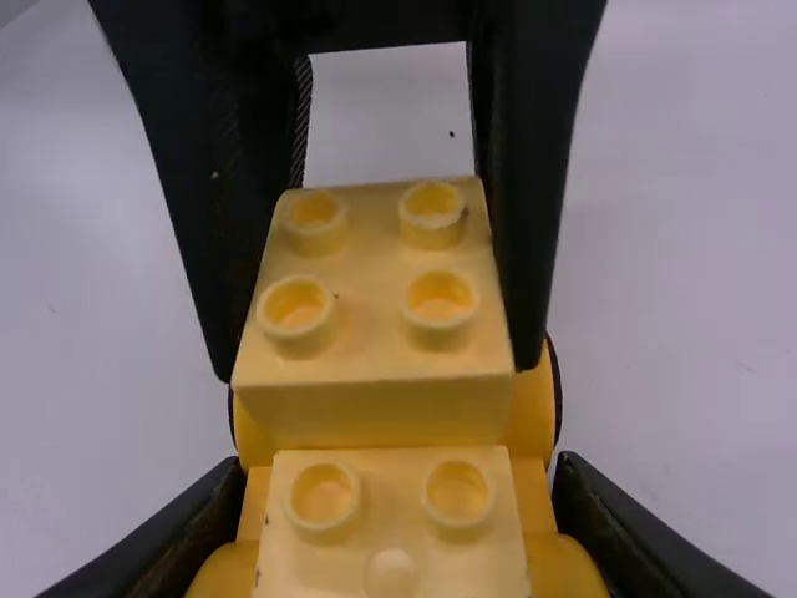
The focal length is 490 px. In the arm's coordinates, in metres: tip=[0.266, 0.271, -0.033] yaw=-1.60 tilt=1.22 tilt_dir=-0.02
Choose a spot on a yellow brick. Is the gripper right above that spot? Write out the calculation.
Yellow brick: pixel (375, 275)
Where the gripper would land: (403, 483)
Offset right in the image ≈ -0.002 m
Offset up in the image ≈ 0.008 m
Image right, in the arm's axes = (cos(yaw), sin(yaw)) = (cos(-1.60), sin(-1.60)) = (-0.029, -1.000)
Image up, in the arm's axes = (-sin(yaw), cos(yaw)) = (1.000, -0.029)
Move = offset right * image right + offset up * image up = -0.002 * (-0.029, -1.000) + 0.008 * (1.000, -0.029) = (0.008, 0.002) m
Target = tip + move = (0.266, 0.271) + (0.008, 0.002) = (0.274, 0.273) m
Distance to move = sqrt(0.008^2 + 0.002^2) = 0.008 m
Lined up (within 0.02 m)? 0.008 < 0.02, so yes
